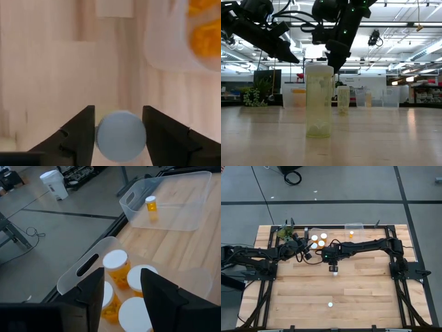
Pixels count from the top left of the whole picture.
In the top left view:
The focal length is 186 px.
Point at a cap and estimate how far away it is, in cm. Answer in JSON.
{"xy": [120, 136], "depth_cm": 8.5}
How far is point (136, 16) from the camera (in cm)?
20.2
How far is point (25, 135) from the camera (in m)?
0.18
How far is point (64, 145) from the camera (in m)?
0.06
